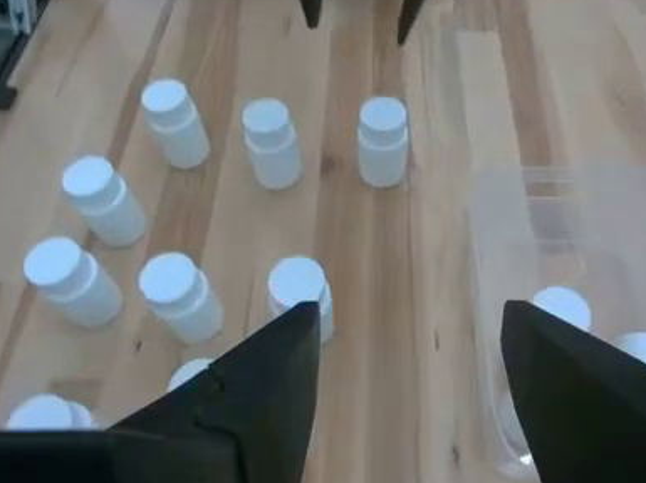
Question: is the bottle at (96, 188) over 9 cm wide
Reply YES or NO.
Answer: NO.

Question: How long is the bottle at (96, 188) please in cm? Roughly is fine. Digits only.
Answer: 7

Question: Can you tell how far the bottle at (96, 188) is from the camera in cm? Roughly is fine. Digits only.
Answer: 38

